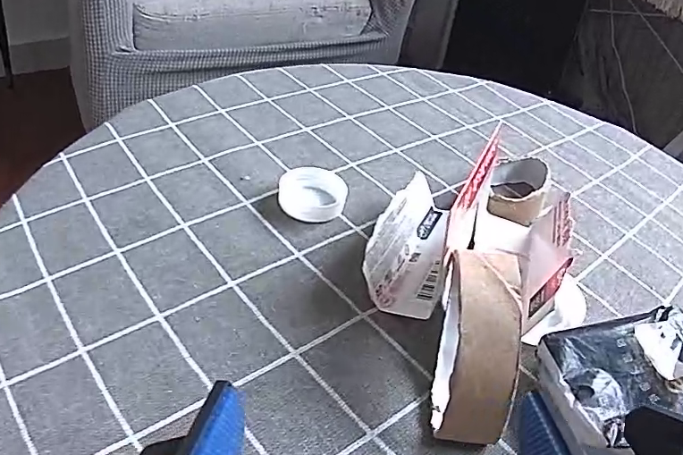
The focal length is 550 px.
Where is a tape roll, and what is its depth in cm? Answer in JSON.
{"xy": [478, 361], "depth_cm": 16.5}
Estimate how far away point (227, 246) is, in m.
0.227
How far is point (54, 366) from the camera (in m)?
0.166
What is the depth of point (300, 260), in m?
0.229
